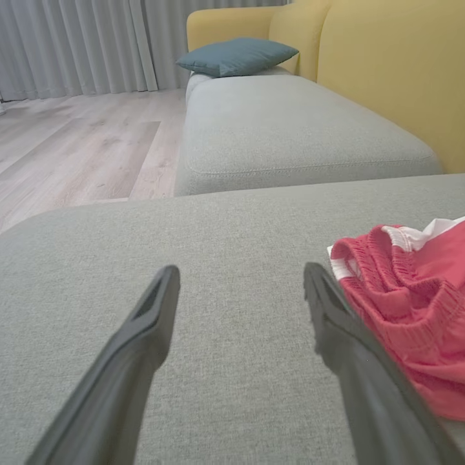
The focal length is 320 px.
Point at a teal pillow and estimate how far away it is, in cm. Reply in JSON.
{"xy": [238, 57], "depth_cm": 151.2}
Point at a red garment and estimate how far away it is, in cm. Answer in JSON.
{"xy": [462, 305], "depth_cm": 18.5}
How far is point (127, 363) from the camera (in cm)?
6.8
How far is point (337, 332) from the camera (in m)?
0.08
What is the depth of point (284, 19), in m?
1.97
